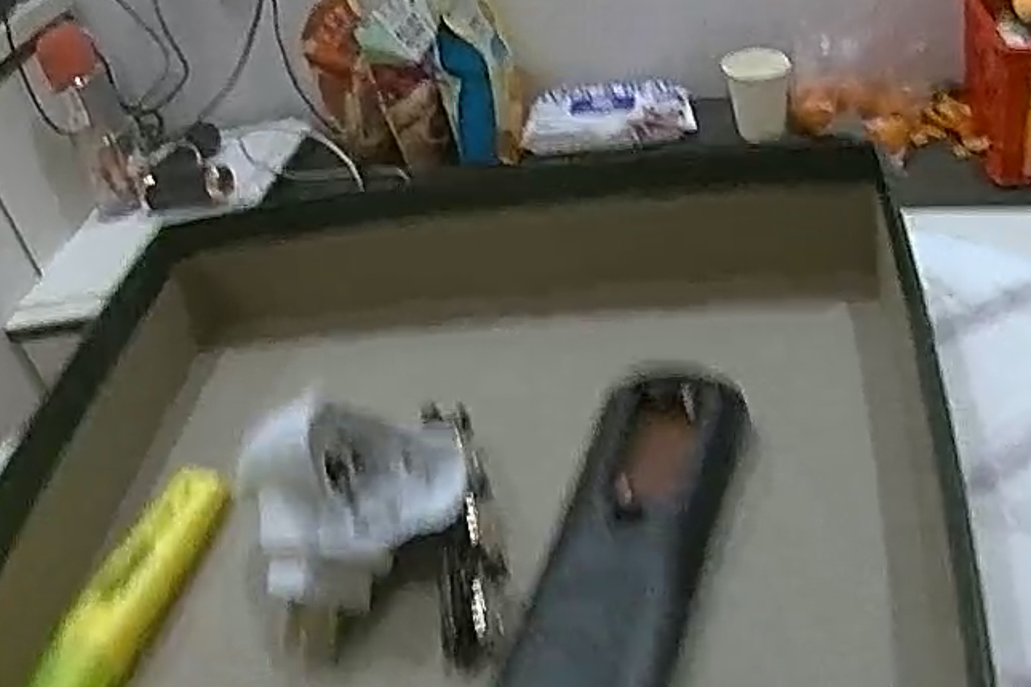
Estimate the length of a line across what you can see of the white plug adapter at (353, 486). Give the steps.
Actual size ~ 6.4 cm
Endpoints: (262, 562), (433, 420)
Apparent size = sqrt((433 - 262)**2 + (562 - 420)**2) = 222 px
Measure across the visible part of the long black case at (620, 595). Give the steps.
Actual size ~ 4.3 cm
Endpoints: (539, 573), (696, 617)
Apparent size = sqrt((696 - 539)**2 + (617 - 573)**2) = 163 px
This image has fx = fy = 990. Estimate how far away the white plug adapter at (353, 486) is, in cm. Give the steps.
Depth = focal length * actual size / apparent size = 990 * 6.4 / 222 = 28.5 cm
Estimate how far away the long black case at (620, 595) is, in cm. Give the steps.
Depth = focal length * actual size / apparent size = 990 * 4.3 / 163 = 26.1 cm
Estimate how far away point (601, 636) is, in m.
0.247
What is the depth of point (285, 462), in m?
0.256
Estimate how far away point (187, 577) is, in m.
0.301
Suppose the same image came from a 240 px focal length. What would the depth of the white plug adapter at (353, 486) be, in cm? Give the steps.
Depth = focal length * actual size / apparent size = 240 * 6.4 / 222 = 6.9 cm
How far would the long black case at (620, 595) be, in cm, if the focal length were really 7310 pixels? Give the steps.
Depth = focal length * actual size / apparent size = 7310 * 4.3 / 163 = 192.8 cm
